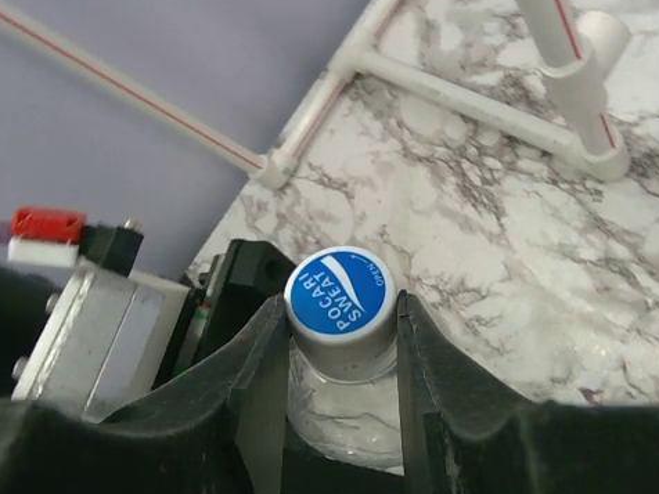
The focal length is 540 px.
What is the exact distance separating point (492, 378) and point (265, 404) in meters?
0.042

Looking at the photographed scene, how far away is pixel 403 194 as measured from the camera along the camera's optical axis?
59.4 cm

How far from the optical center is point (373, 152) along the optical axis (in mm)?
641

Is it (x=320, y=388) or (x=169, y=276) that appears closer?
(x=320, y=388)

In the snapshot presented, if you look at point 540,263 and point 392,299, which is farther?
point 540,263

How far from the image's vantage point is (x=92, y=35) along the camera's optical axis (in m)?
0.601

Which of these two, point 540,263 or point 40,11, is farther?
point 40,11

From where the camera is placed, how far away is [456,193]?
1.812ft

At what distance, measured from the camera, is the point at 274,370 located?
0.111 m

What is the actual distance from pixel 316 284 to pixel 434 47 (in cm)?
57.1

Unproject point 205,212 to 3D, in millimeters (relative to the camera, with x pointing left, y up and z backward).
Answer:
(179, 51, -803)

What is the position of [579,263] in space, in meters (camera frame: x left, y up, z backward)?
(-0.215, -0.014, -0.452)

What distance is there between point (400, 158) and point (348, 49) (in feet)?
0.571

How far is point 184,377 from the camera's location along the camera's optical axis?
3.69 inches

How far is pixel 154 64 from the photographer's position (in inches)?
25.85

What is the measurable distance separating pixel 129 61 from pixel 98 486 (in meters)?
0.669

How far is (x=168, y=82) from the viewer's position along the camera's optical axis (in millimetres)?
676

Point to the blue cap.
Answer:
(339, 295)
